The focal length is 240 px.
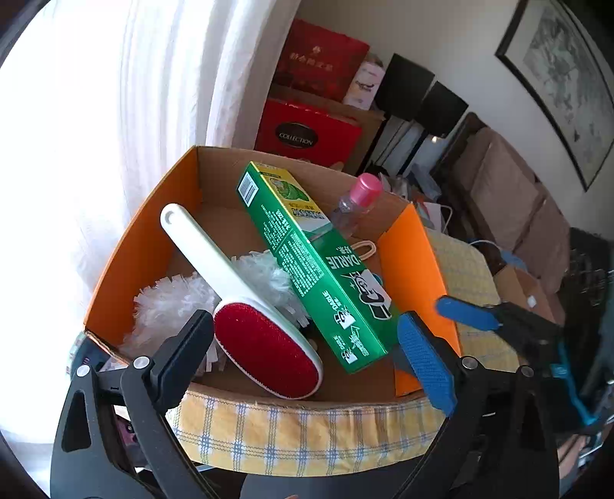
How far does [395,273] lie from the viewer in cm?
29.4

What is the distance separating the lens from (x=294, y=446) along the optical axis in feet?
0.515

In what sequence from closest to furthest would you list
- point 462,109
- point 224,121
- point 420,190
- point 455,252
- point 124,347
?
point 124,347
point 224,121
point 455,252
point 462,109
point 420,190

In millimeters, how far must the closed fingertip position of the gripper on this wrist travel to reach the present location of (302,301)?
65

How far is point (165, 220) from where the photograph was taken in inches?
6.83

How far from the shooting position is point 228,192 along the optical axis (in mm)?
302

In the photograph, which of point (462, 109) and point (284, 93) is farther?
point (462, 109)

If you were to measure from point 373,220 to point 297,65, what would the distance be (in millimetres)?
489

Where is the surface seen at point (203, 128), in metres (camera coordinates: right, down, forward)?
(-0.134, -0.159, 0.267)

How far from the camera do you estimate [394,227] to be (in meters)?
0.319

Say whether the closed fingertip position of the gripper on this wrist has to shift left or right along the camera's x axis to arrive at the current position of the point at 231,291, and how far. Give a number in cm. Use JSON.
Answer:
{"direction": "left", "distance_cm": 5.6}

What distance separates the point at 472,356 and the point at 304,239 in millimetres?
339

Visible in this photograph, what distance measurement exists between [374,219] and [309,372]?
23.7 cm

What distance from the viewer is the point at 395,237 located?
313 millimetres

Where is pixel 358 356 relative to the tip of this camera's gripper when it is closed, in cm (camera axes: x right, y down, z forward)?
(4.0, 4.5, 2.7)

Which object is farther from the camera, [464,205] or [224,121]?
[464,205]

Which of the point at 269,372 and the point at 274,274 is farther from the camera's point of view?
the point at 274,274

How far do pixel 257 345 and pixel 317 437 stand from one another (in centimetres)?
11.2

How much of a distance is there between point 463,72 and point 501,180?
1.784 ft

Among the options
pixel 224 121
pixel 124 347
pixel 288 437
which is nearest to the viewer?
pixel 124 347

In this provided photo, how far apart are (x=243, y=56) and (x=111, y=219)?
0.952ft

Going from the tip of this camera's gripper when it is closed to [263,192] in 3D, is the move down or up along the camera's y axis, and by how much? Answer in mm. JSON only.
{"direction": "up", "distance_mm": 90}

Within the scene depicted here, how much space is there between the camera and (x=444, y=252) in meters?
0.428

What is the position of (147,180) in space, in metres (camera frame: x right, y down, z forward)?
(-0.234, -0.099, 0.287)

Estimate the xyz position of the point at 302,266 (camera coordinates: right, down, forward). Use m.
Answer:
(-0.001, 0.015, 0.193)

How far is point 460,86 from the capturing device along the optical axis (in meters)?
0.737

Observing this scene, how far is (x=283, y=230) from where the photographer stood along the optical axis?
20.8 cm
